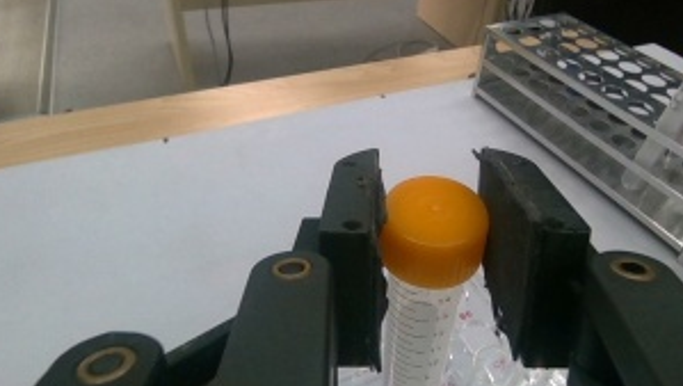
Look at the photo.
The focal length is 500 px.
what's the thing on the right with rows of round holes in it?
it's a test tube rack.
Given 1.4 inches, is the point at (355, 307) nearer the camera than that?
no
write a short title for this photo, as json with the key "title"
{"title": "Robot gripper holding an orange-capped tube over a white table"}
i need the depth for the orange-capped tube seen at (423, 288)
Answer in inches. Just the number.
3.7
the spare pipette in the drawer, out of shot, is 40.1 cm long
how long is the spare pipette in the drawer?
40.1 cm
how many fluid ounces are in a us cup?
8 fluid ounces
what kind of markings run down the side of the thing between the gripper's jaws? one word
lines
